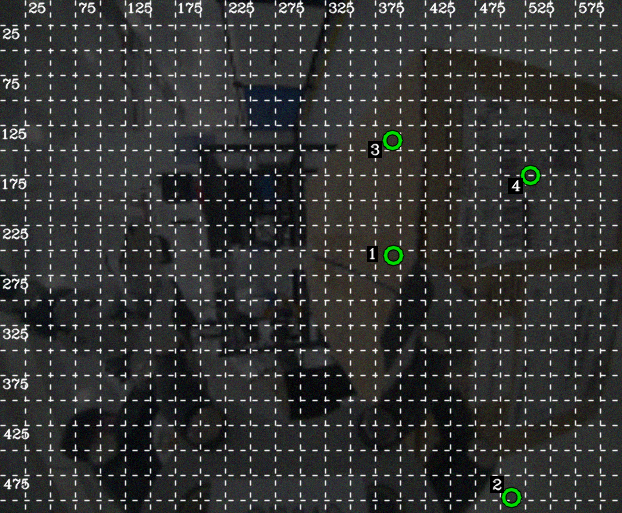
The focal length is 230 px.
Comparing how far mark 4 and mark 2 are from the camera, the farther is mark 2.
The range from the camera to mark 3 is 5.3 inches.
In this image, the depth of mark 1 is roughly 5.4 inches.
